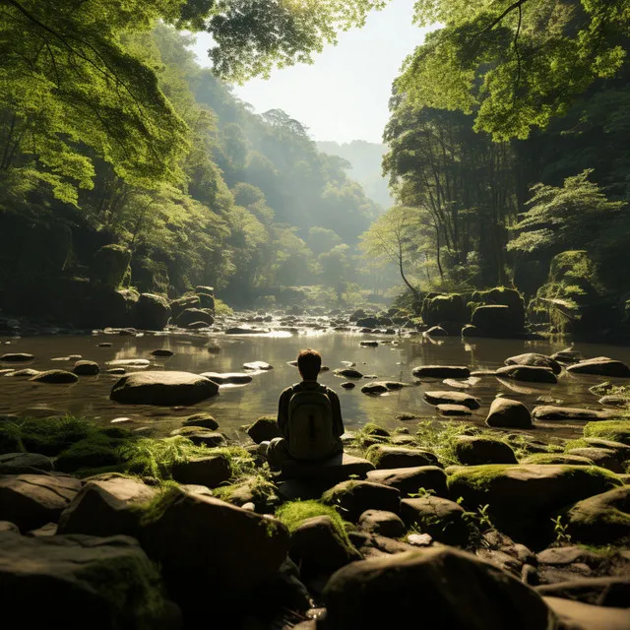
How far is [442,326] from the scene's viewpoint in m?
30.4

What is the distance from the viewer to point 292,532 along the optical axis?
109 inches

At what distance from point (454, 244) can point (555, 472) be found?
4191 centimetres

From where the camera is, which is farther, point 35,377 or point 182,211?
point 182,211

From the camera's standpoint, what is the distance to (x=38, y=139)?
383 inches

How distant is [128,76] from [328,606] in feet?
32.7

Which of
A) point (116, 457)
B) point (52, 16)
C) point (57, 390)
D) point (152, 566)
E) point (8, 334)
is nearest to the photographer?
point (152, 566)

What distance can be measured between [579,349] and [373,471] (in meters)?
19.0

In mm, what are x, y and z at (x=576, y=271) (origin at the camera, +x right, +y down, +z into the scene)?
(15478, -2594, 24438)

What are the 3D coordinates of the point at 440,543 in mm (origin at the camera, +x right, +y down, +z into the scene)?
(927, 1690, 3047)

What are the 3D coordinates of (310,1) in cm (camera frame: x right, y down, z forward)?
(-14, -987, 1299)

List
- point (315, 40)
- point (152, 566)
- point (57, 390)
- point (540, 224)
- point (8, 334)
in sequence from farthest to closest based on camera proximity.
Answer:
1. point (540, 224)
2. point (8, 334)
3. point (315, 40)
4. point (57, 390)
5. point (152, 566)

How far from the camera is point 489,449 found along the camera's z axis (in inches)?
177

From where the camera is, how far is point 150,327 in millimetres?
27453

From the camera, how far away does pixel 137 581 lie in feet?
5.67

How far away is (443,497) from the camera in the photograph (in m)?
3.71

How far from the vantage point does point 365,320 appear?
1460 inches

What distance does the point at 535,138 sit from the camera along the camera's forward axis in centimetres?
3438

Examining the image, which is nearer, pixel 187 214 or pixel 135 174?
pixel 135 174

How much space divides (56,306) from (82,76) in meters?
20.4

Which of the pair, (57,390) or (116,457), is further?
(57,390)

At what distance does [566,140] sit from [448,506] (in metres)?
36.6

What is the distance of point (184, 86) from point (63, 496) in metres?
45.6
